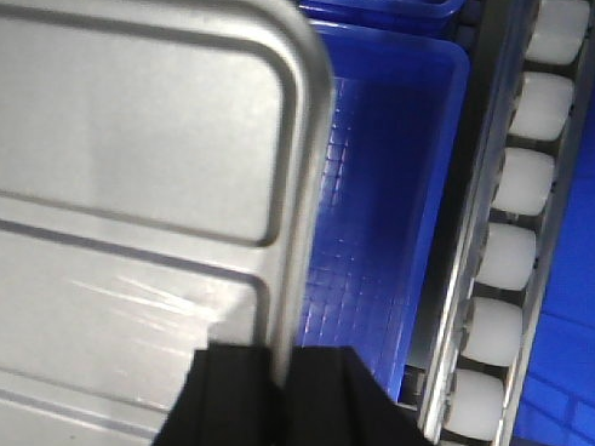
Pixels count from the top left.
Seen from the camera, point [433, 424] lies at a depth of 27.1 centimetres.
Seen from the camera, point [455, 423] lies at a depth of 27.0 centimetres.
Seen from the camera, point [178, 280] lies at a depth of 12.9 centimetres.
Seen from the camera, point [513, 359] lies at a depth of 27.5 centimetres.
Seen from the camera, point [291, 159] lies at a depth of 12.2 centimetres.
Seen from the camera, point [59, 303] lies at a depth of 13.6 centimetres.
